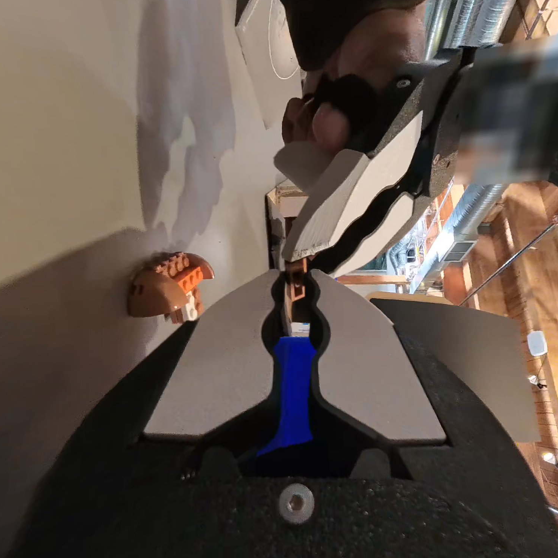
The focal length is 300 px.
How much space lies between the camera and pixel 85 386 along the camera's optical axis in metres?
0.11

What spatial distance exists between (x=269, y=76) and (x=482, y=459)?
43.2 centimetres

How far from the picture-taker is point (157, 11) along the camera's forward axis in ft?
0.54

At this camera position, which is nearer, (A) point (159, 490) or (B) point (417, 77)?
(A) point (159, 490)

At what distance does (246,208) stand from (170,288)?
0.621ft

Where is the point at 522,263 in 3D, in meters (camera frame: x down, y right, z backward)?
(-0.184, 2.835, -3.353)

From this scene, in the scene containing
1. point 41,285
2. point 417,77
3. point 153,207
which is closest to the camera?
point 41,285

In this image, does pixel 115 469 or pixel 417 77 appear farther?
pixel 417 77

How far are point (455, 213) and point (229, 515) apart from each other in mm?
5048

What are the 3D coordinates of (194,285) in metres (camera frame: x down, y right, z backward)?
(0.004, -0.045, -0.168)

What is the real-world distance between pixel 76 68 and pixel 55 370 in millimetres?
105

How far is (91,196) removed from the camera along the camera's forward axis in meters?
0.12

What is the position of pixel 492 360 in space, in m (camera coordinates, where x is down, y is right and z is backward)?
(0.189, 0.497, -0.665)

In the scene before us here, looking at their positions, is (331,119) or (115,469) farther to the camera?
(331,119)

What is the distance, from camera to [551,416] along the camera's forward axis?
10.844 ft

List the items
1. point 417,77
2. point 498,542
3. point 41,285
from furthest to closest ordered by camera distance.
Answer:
point 417,77 → point 41,285 → point 498,542

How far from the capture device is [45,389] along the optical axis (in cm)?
9.9

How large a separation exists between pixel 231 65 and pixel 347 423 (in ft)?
1.00

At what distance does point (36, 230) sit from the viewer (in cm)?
9.8

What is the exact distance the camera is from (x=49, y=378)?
0.329 ft

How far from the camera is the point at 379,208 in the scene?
170 millimetres

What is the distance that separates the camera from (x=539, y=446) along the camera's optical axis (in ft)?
11.40

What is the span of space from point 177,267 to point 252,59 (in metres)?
0.28
